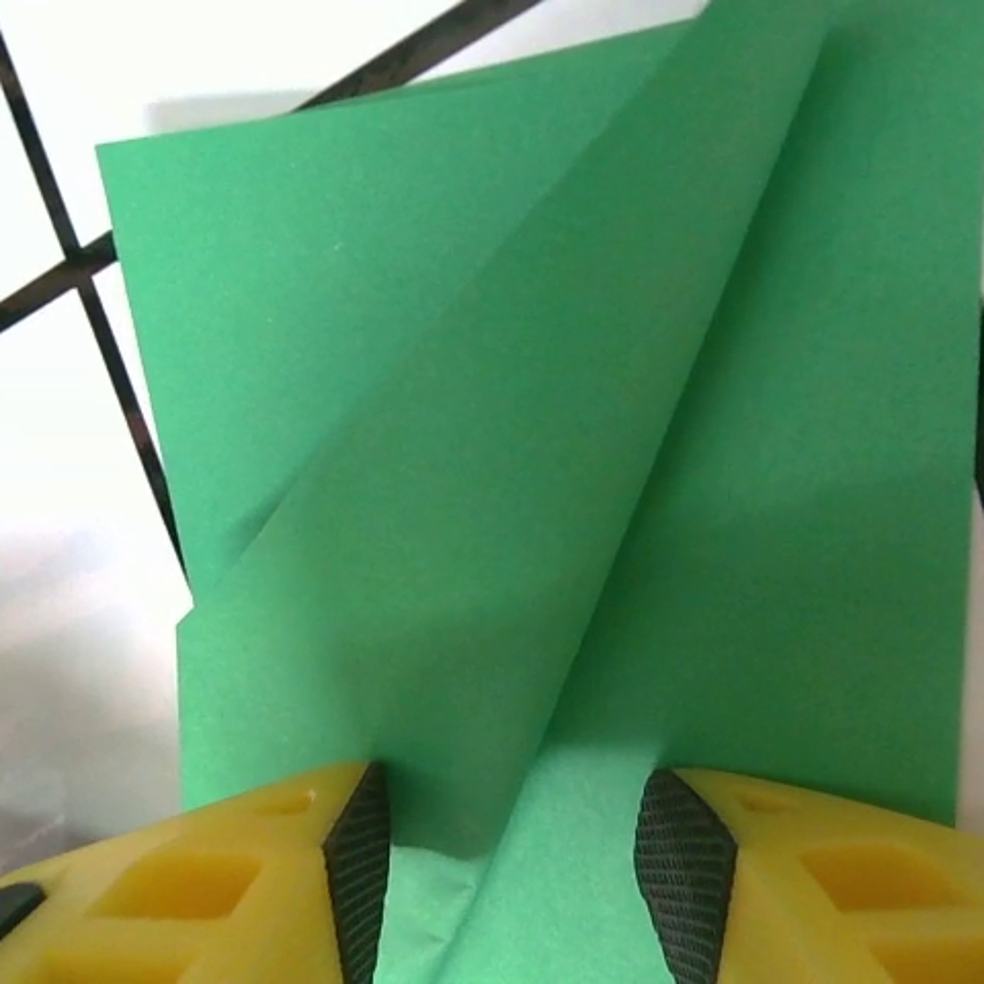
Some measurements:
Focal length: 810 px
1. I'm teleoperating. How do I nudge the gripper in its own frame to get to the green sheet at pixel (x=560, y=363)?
right 0.003 metres, up 0.049 metres, forward 0.007 metres
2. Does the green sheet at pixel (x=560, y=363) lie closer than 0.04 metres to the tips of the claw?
no
